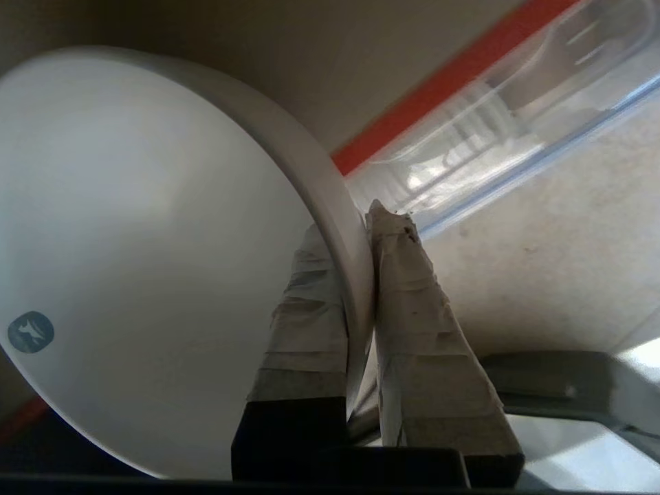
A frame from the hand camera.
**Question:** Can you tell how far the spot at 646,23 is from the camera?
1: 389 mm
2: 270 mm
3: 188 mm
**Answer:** 2: 270 mm

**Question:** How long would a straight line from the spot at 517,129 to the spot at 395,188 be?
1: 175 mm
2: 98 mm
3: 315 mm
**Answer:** 2: 98 mm

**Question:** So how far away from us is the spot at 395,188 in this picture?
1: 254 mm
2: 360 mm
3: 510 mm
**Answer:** 2: 360 mm

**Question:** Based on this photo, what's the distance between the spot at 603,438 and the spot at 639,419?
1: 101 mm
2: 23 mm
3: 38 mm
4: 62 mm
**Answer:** 4: 62 mm

